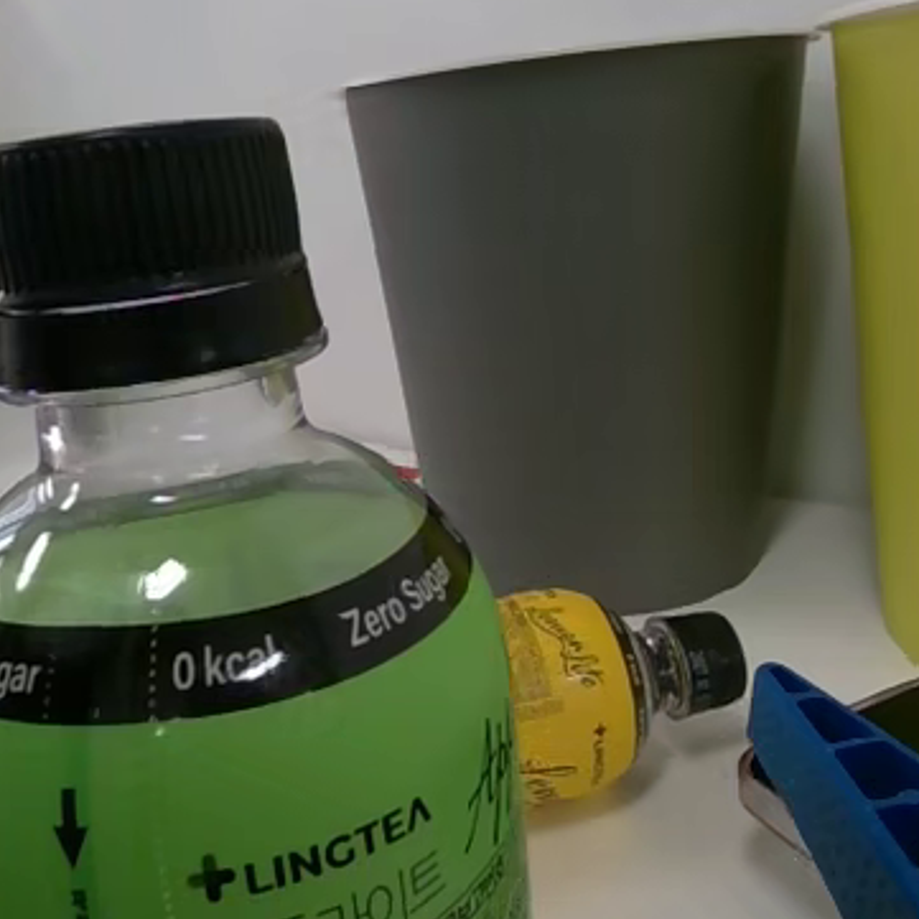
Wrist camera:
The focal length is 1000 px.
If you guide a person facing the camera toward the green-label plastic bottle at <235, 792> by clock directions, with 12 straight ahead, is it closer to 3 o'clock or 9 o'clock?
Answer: 3 o'clock
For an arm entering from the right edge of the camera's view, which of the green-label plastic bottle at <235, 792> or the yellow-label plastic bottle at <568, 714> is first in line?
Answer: the yellow-label plastic bottle
